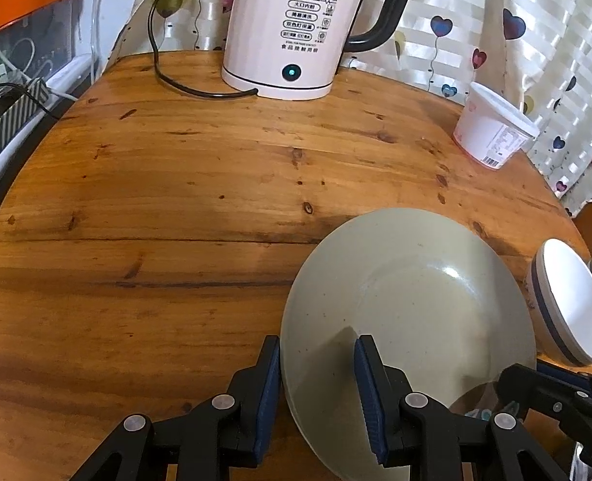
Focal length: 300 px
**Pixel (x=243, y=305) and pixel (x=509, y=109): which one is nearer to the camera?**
pixel (x=243, y=305)

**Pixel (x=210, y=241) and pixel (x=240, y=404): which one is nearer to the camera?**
pixel (x=240, y=404)

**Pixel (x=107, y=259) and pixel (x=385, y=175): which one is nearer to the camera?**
pixel (x=107, y=259)

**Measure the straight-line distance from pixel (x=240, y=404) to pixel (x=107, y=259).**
0.140 m

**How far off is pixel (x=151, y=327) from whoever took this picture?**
0.145 m

